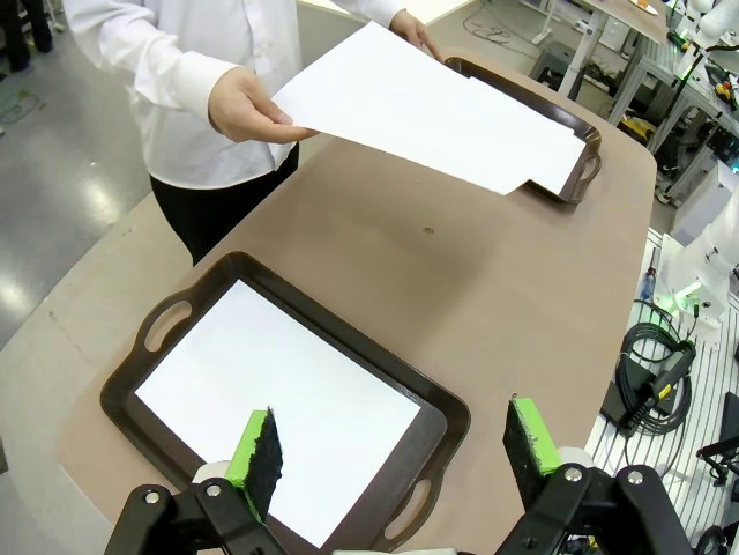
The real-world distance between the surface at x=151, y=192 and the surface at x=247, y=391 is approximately 62.4 inches.
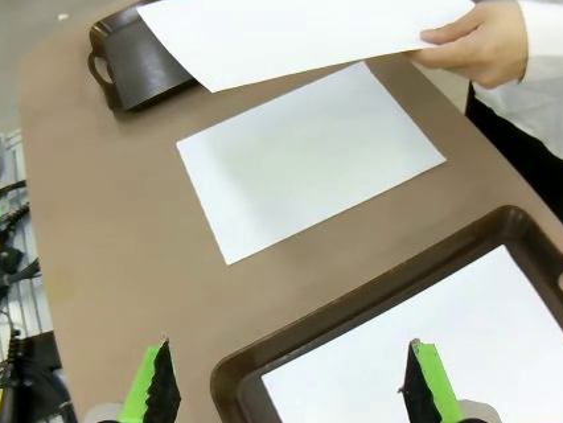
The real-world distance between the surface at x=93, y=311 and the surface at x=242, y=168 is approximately 10.2 inches.
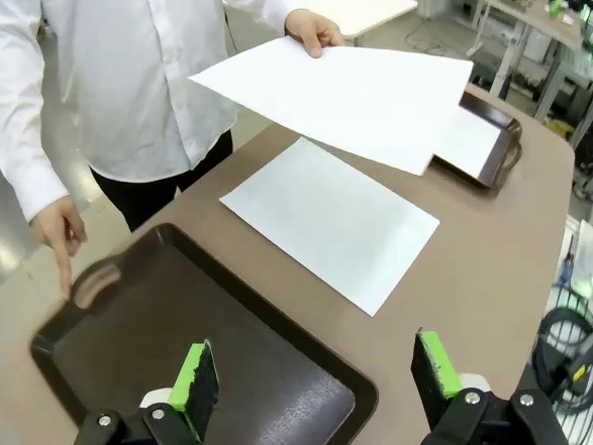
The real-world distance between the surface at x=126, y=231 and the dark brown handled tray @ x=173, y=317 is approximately 50.3 inches.
